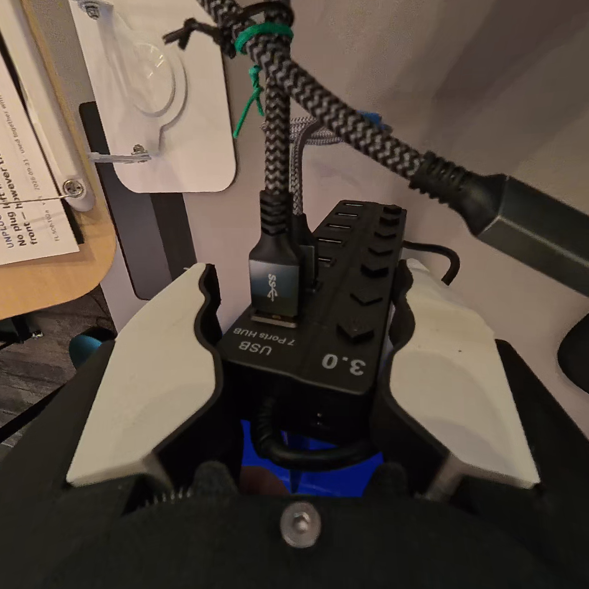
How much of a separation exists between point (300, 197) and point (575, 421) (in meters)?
0.403

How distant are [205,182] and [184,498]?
37.6 cm

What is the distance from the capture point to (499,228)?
6.7 cm

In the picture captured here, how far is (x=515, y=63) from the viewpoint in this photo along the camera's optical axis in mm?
254

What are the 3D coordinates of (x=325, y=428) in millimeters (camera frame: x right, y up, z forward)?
(8, -35, 89)

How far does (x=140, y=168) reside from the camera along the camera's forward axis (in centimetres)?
40.5

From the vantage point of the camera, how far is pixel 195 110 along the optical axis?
0.352 m

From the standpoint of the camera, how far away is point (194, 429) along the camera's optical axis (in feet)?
0.221

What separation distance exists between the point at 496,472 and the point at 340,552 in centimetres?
3.2

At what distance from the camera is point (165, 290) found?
107 mm

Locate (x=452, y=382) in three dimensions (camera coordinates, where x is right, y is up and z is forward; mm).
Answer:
(36, -20, 75)

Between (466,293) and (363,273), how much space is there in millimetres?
259

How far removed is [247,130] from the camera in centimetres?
34.7

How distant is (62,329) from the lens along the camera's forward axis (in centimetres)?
185.6

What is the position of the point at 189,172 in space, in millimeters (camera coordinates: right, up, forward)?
(-119, 140, 386)

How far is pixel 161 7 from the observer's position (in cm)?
32.2
